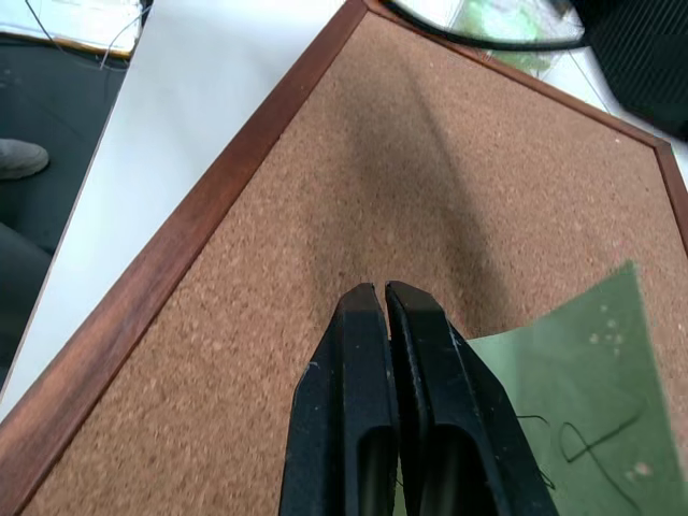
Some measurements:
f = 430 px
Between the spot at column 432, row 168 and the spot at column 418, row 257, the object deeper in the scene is the spot at column 432, row 168.
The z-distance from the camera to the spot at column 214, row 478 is 123 mm.
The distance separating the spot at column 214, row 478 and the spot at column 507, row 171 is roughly 227 mm.
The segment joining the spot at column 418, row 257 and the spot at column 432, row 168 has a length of 67 mm.
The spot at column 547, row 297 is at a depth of 207 mm.
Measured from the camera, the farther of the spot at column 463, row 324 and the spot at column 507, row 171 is the spot at column 507, row 171.
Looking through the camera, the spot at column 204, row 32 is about 259 mm away.
